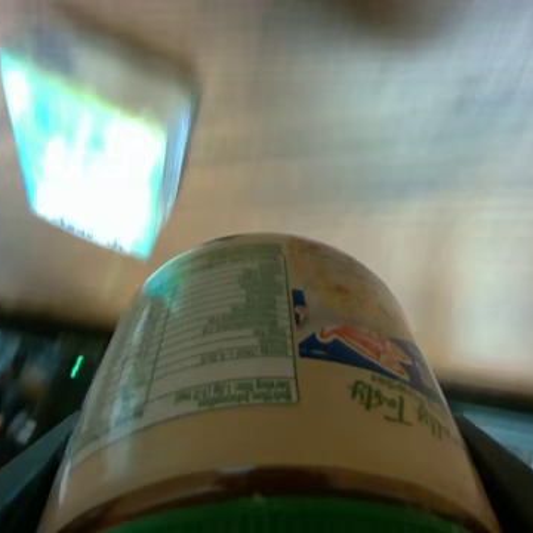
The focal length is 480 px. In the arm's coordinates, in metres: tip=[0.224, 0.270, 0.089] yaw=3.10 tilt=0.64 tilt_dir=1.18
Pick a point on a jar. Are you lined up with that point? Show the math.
Jar: pixel (264, 370)
Spot straight below the gripper: (362, 117)
Error right in the picture ≈ -0.003 m
Error up in the picture ≈ 0.032 m (measured parallel to the ground, though from here the point appears below the landing spot)
Picture right, in the arm's axes = (cos(yaw), sin(yaw)) = (cos(3.10), sin(3.10)) = (-0.999, 0.042)
Picture up, in the arm's axes = (-sin(yaw), cos(yaw)) = (-0.042, -0.999)
Move = error right × picture right + error up × picture up = -0.003 × (-0.999, 0.042) + 0.032 × (-0.042, -0.999) = (0.002, -0.032) m
New position = tip + move = (0.224, 0.270) + (0.002, -0.032) = (0.226, 0.238) m
Length of the move = √(0.002² + (-0.032)²) = 0.032 m
Lined up (within 0.02 m)? 0.032 ≥ 0.02, so no
